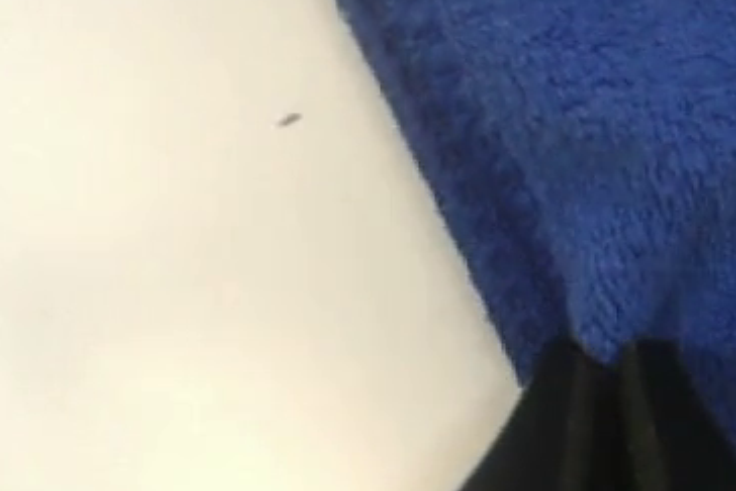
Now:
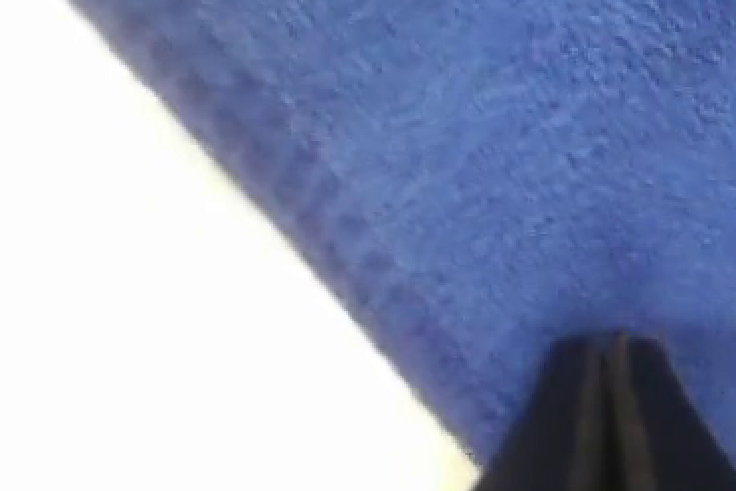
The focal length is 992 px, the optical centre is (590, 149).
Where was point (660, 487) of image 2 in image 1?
on the gripper
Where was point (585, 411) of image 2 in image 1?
on the gripper
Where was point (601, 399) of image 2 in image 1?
on the gripper
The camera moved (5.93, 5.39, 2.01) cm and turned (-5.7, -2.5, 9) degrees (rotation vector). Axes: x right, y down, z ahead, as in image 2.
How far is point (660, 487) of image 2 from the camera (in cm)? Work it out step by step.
Match in image 1: it moves with the camera, so can't triangulate
Depth ≈ 8.3 cm
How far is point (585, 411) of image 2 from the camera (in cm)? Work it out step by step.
Match in image 1: it moves with the camera, so can't triangulate
Depth ≈ 9.7 cm
